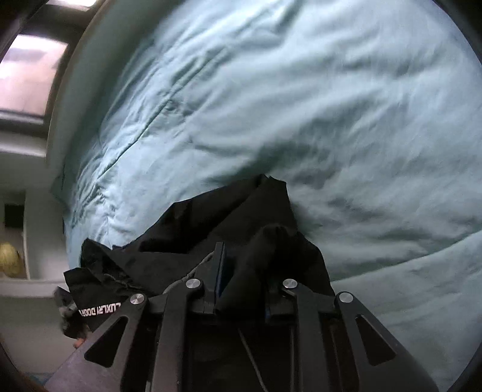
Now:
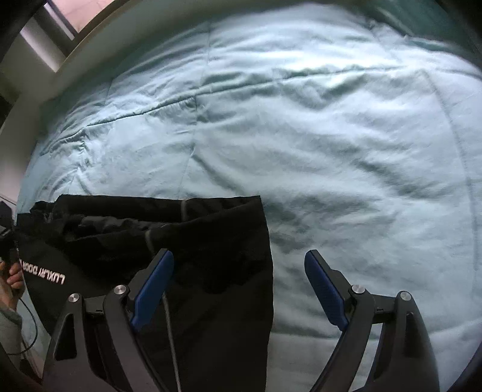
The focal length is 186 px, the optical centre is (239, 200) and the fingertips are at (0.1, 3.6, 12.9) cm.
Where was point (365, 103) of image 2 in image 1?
[316, 14]
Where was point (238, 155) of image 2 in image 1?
[230, 122]
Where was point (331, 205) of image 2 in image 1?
[337, 118]
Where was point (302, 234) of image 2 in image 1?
[326, 160]
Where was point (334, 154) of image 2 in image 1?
[315, 72]
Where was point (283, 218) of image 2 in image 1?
[300, 153]
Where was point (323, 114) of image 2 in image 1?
[285, 45]
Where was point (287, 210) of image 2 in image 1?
[299, 144]
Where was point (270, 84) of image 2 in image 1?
[226, 50]
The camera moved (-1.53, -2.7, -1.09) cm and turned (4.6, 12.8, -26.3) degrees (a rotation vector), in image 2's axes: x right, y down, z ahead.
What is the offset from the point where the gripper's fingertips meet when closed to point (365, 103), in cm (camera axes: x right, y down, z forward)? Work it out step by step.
Same point in image 1: (316, 14)
Lens distortion: too large to triangulate
Depth ≈ 17.0 cm
Right of the camera ≈ 15.9 cm
Down from the camera ≈ -12.3 cm
Offset = (right, down, depth) - fingertips = (15.9, -12.3, 17.0) - (0.1, 3.6, 12.9) = (15.8, -15.9, 4.1) cm
If I closed now, would that point be between the fingertips? no
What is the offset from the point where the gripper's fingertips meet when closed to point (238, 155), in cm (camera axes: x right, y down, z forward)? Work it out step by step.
Same point in image 1: (230, 122)
Lens distortion: too large to triangulate
Depth ≈ 22.2 cm
Right of the camera ≈ -0.2 cm
Down from the camera ≈ -5.5 cm
Offset = (right, down, depth) - fingertips = (-0.2, -5.5, 22.2) - (0.1, 3.6, 12.9) = (-0.3, -9.1, 9.3) cm
If I closed now, would that point be between the fingertips? no
